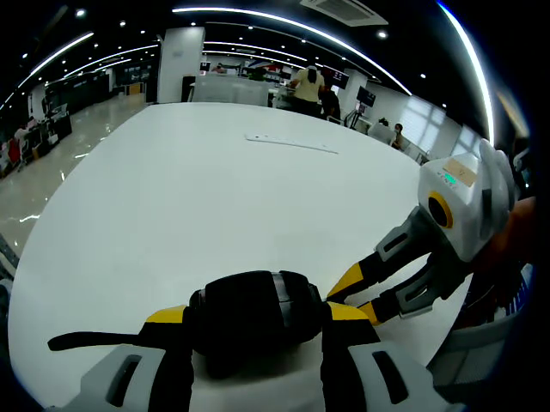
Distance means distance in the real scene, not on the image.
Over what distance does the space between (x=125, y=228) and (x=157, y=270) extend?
0.273 ft

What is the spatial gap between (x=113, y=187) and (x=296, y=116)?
833mm

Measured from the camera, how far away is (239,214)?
0.238 meters

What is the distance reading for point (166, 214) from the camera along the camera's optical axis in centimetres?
21.3

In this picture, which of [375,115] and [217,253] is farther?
[375,115]

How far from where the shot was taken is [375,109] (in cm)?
488.0

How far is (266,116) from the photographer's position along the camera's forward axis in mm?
668

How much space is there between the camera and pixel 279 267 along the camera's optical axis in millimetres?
193

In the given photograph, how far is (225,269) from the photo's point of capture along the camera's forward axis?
17.9 centimetres

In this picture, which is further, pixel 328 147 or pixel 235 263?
pixel 328 147

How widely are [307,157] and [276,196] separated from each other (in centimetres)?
19.7

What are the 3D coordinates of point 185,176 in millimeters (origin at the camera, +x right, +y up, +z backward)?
(-137, 70, -278)

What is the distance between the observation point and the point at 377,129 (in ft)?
9.511

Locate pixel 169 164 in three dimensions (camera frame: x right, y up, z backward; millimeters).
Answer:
(-183, 101, -297)

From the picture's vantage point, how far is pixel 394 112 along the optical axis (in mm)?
4262

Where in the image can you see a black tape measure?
[254, 320]

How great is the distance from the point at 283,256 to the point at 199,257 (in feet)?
0.302

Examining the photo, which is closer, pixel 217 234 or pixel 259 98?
pixel 217 234
